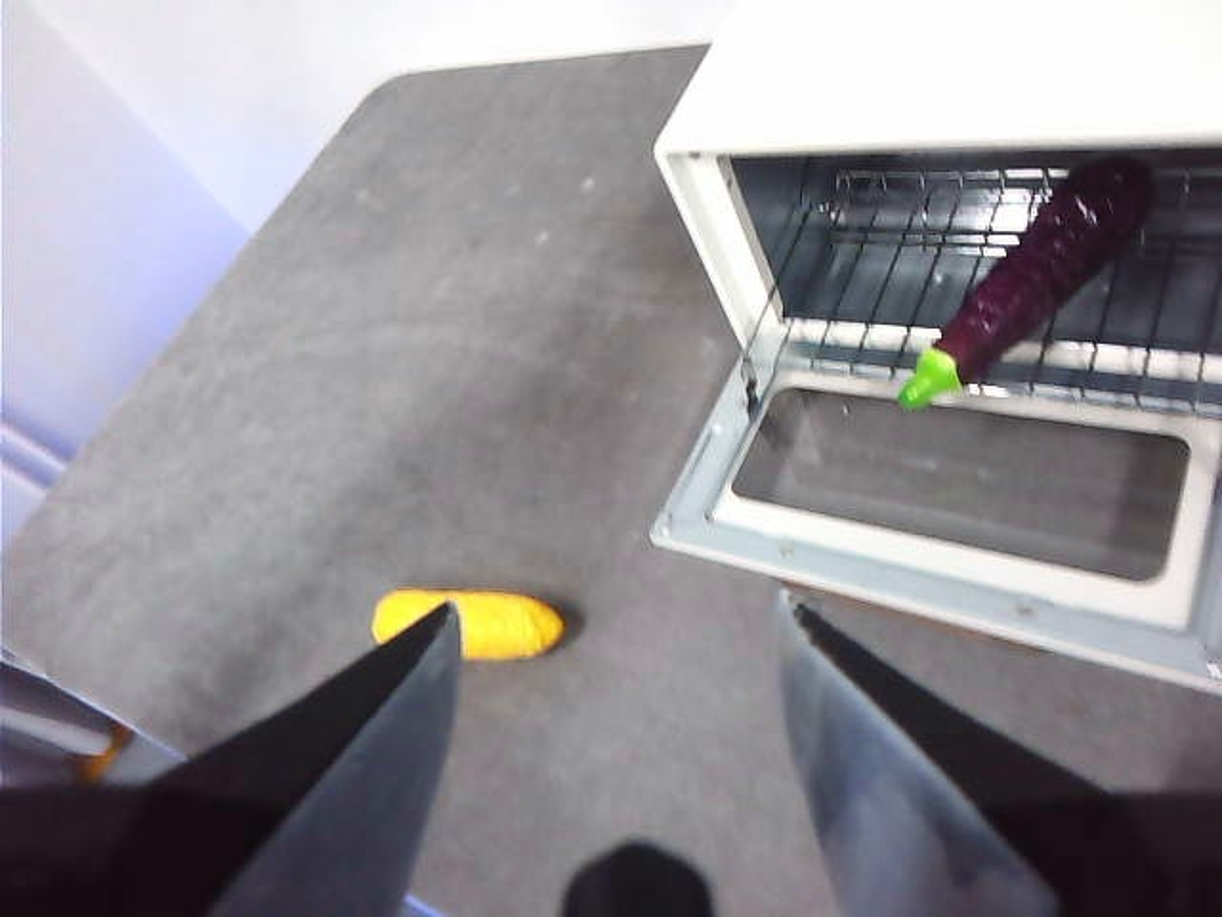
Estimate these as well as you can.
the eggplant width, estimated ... 4 cm.
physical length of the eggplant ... 14 cm.
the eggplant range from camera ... 41 cm.
